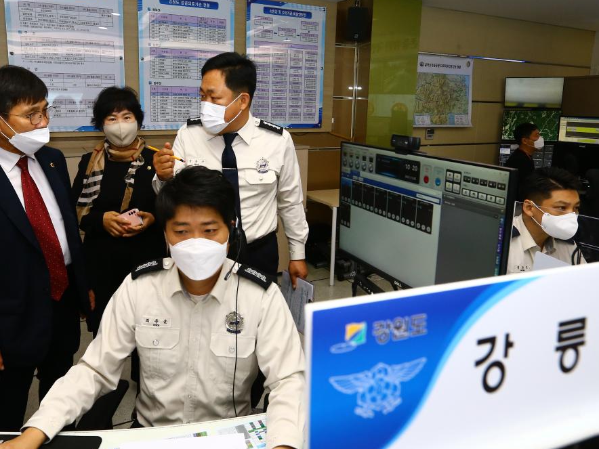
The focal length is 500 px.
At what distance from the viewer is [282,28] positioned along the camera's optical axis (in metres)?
4.27

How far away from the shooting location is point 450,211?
1.68m

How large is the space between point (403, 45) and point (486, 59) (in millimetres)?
1547

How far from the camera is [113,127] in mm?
2407

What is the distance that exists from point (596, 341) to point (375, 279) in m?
3.45

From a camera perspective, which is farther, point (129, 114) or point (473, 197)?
point (129, 114)

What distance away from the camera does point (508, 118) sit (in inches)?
237

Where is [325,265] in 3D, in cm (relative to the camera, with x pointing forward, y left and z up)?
(468, -24, -39)

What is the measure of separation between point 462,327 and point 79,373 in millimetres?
1083

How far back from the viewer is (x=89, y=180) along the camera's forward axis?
2429 millimetres

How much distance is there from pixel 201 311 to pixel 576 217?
1273mm

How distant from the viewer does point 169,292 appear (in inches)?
57.6

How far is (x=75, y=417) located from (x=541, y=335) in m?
1.10

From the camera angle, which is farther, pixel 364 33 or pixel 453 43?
pixel 453 43

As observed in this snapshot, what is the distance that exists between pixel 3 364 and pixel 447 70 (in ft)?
16.7

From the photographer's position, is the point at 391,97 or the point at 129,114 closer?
the point at 129,114

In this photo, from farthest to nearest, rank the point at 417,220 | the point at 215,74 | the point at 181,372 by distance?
the point at 215,74 > the point at 417,220 > the point at 181,372

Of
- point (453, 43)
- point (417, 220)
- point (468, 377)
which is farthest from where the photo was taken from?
point (453, 43)

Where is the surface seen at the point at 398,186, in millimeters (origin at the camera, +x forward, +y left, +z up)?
(1902, -375, 143)

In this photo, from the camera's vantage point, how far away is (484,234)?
155 cm

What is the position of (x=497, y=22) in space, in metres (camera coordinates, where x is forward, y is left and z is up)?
(5.80, -2.27, 2.32)

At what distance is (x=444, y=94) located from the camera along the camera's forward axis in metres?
5.57

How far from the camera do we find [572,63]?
667 cm
